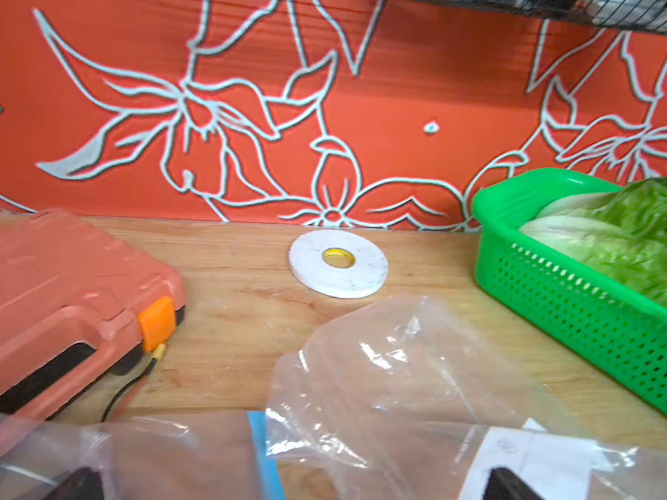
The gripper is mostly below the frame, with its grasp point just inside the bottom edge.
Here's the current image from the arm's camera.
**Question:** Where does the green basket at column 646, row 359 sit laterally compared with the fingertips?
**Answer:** right by 30.7 centimeters

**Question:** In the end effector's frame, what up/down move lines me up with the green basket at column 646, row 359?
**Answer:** down by 12.3 centimeters

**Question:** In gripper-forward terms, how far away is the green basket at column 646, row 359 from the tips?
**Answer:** 20.0 centimeters

